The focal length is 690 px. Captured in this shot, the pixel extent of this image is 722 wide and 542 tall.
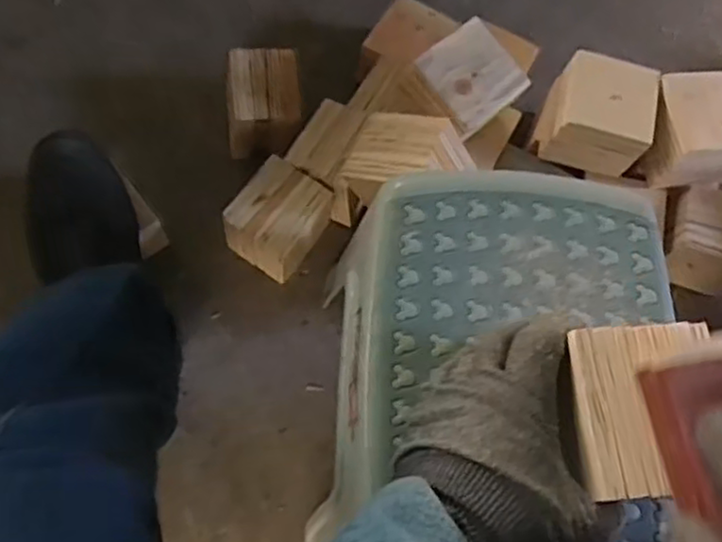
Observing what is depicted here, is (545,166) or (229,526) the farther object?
(545,166)

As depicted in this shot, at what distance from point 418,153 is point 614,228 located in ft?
0.77

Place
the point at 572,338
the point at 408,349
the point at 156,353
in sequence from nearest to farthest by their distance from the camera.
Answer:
the point at 572,338 < the point at 408,349 < the point at 156,353

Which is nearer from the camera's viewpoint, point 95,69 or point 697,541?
point 697,541

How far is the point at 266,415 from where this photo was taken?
783 millimetres

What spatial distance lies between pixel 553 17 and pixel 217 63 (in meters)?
0.48

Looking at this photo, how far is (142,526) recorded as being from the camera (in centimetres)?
34.7

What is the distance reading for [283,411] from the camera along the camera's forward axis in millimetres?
787

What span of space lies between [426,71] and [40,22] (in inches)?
25.22

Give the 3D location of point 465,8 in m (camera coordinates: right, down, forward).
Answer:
(0.147, -0.368, 0.982)

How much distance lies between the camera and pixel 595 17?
1.01 m

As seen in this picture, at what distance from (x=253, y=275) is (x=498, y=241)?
1.247 feet

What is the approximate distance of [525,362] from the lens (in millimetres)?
391

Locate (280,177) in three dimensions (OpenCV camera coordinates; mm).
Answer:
(-89, -104, 762)

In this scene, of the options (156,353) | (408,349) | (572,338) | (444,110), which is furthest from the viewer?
(444,110)

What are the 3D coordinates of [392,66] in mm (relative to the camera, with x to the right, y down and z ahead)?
(36, -239, 813)

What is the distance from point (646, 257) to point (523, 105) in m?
0.46

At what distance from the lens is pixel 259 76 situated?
79.5 cm

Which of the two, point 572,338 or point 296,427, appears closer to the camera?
point 572,338

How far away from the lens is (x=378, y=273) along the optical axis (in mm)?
495

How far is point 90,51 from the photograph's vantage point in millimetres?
906

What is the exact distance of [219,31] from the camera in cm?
92.3

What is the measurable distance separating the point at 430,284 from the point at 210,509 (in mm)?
405
